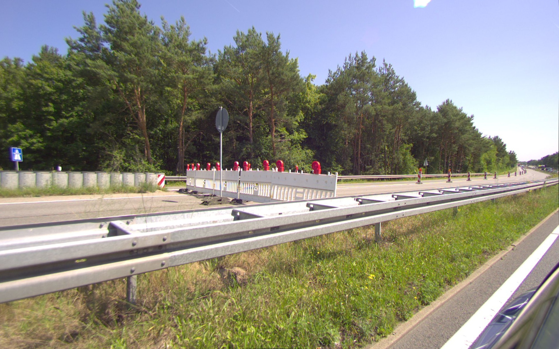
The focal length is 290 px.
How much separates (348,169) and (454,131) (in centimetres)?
3392

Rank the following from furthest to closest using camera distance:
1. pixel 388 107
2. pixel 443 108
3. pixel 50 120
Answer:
pixel 443 108 > pixel 388 107 > pixel 50 120

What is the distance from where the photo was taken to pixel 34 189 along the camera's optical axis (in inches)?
436

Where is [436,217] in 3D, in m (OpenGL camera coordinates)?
(3.68, -1.02, -6.61)

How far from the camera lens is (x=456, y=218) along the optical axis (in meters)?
6.86

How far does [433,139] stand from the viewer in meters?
57.4

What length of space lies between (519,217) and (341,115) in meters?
30.3

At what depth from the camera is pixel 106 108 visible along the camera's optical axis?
28.0m

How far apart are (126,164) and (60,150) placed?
12.5 metres

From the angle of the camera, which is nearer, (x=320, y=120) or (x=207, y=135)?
(x=207, y=135)

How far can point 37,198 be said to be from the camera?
10233 millimetres

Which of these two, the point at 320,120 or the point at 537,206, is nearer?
the point at 537,206

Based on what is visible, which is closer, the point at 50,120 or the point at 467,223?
the point at 467,223

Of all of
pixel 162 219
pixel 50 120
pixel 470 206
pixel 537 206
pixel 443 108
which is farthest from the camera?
pixel 443 108

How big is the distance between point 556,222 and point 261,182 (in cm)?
899

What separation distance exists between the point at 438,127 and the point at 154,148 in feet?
164

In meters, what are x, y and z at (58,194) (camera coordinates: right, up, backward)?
(-8.57, -0.88, -11.39)

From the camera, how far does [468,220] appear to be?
22.3 feet

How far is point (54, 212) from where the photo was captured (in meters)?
6.87

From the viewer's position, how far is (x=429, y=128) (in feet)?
175

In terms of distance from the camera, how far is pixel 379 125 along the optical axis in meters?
41.5

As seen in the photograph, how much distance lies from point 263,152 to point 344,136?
16335mm

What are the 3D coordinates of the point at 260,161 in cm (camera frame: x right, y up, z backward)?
(-162, 94, -2992)
